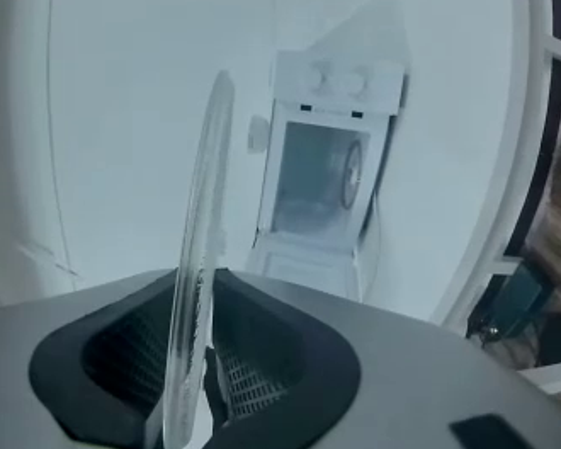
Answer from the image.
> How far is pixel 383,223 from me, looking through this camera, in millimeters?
549 millimeters
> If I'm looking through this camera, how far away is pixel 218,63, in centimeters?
69.4 centimeters
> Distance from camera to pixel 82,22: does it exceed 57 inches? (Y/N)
N
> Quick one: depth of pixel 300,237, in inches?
26.5 inches
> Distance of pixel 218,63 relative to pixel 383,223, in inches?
26.1 inches
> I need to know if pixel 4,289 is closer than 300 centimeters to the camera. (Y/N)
Y
